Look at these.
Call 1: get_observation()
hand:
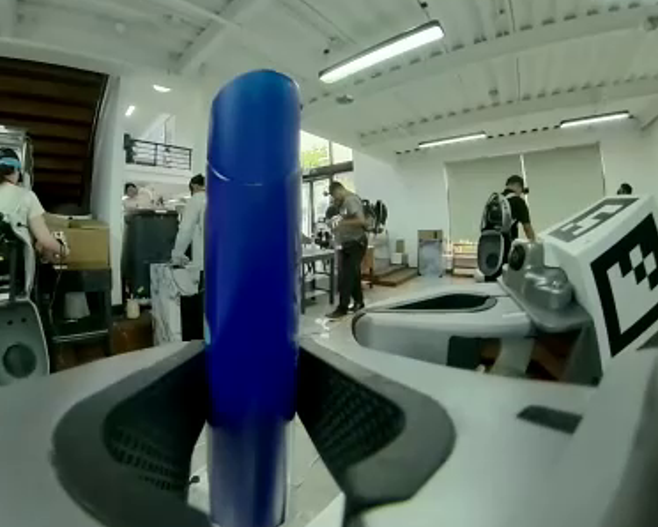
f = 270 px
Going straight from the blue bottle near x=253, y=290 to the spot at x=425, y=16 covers 9.3 feet.
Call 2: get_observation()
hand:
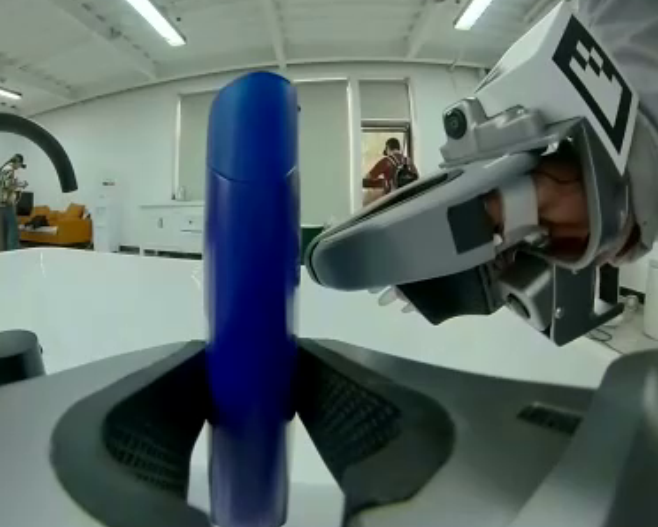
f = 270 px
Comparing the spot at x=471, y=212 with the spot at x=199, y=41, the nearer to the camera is the spot at x=471, y=212.
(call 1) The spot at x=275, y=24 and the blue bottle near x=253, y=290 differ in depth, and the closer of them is the blue bottle near x=253, y=290.
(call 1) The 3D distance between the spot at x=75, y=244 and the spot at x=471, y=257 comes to 20.9 feet.
